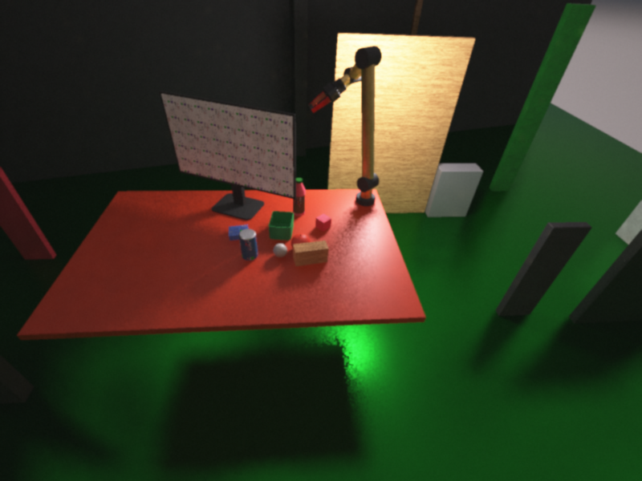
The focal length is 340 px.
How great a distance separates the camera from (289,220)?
1565 mm

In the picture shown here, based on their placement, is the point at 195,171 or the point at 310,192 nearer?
the point at 195,171

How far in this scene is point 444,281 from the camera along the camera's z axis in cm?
240.9

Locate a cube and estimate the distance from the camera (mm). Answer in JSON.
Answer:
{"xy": [323, 222], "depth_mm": 1515}

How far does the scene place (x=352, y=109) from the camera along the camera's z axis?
2.404m

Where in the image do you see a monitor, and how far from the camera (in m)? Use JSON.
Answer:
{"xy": [233, 148], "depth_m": 1.457}

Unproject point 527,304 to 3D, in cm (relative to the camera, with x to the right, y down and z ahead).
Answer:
(131.3, 40.5, 213.1)

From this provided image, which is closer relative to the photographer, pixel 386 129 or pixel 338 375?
pixel 338 375

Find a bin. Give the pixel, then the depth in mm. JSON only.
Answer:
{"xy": [281, 221], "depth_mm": 1570}

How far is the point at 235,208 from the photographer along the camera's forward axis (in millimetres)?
1638

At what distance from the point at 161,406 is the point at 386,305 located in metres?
1.268

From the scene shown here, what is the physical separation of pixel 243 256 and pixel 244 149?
46.4 centimetres

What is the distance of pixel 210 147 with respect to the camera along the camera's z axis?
4.906 feet

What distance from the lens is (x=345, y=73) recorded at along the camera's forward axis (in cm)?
169.7

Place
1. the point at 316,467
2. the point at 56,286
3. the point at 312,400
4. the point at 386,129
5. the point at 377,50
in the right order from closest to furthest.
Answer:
1. the point at 56,286
2. the point at 377,50
3. the point at 316,467
4. the point at 312,400
5. the point at 386,129

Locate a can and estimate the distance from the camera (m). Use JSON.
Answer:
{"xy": [248, 244], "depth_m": 1.319}

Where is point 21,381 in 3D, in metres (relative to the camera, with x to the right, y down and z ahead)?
(-1.461, 0.690, 1.635)

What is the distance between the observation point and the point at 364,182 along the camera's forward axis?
5.379 feet

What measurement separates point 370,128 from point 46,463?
205.6 centimetres

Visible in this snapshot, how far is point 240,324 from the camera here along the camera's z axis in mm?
1142

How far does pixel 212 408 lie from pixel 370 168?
1420 mm
